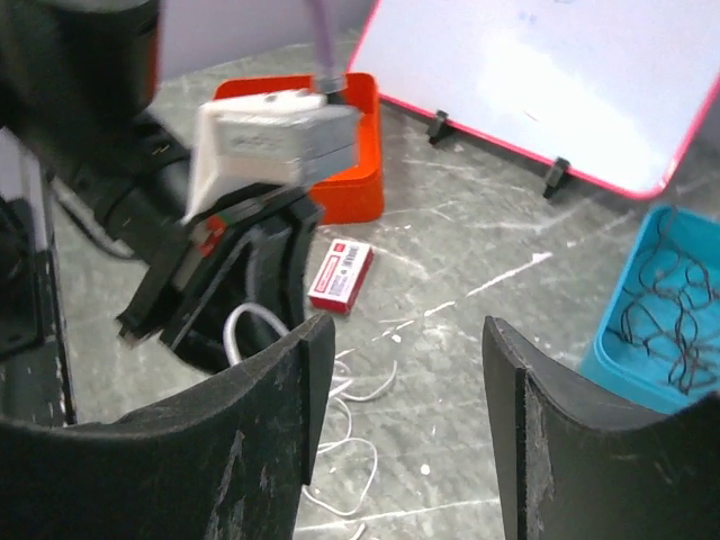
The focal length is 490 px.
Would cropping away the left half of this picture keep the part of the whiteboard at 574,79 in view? Yes
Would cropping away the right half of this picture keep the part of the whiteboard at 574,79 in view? No
